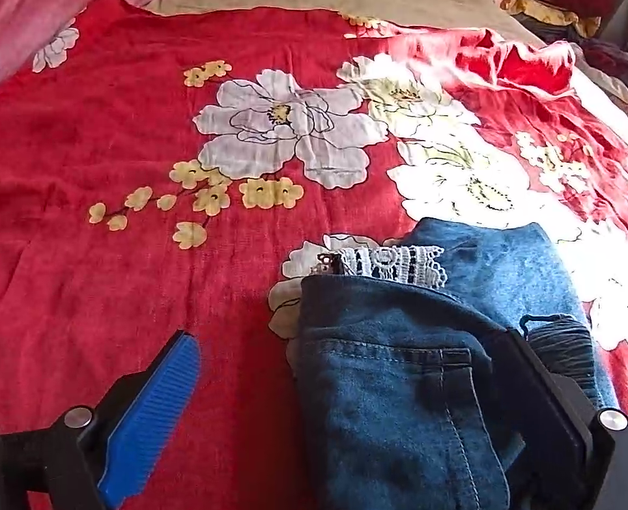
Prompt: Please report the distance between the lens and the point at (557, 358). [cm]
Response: Along the camera's viewing axis, the point at (557, 358) is 15.9 cm out.

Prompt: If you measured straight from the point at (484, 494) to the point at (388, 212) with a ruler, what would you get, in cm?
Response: The 3D distance between the point at (484, 494) and the point at (388, 212) comes to 19.5 cm.

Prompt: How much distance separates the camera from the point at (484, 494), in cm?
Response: From where the picture was taken, the point at (484, 494) is about 12.9 cm away.

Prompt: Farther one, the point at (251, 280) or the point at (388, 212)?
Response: Of the point at (251, 280) and the point at (388, 212), the more remote from the camera is the point at (388, 212).

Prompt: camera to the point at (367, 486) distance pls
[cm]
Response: The camera is separated from the point at (367, 486) by 13.8 cm.

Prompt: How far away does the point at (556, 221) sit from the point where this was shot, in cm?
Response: The point at (556, 221) lies at roughly 30.0 cm from the camera.

